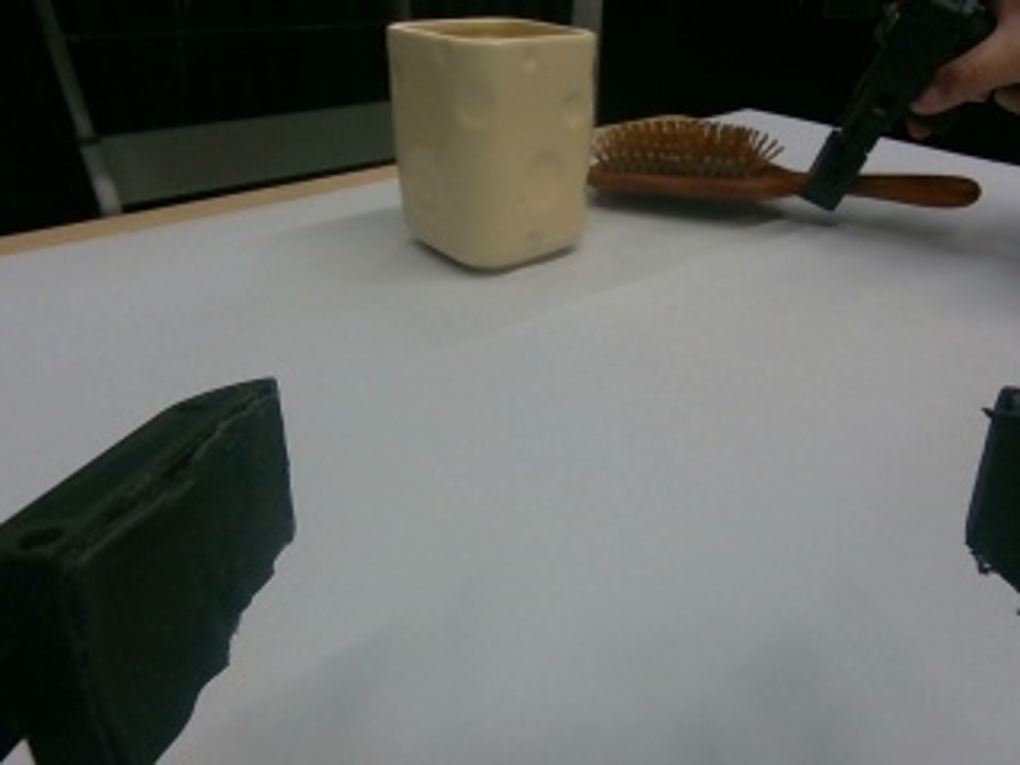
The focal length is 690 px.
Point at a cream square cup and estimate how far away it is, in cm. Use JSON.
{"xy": [492, 74], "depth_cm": 30.1}
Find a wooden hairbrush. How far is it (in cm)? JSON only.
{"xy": [664, 154], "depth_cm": 44.0}
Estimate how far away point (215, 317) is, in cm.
30.5
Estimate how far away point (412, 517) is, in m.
0.204
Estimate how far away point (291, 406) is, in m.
0.250
